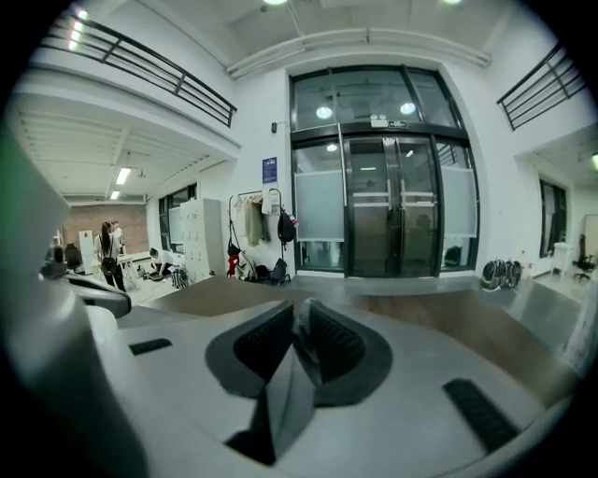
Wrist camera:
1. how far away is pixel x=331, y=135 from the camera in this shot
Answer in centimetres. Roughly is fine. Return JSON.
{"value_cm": 215}
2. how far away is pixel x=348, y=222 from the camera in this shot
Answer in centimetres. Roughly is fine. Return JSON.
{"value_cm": 224}
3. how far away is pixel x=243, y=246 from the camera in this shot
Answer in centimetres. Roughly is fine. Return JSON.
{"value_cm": 256}
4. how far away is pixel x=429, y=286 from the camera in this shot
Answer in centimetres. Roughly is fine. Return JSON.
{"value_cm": 163}
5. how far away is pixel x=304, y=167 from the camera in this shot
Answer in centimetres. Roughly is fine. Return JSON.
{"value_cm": 244}
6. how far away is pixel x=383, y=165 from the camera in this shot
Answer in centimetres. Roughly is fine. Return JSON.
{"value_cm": 198}
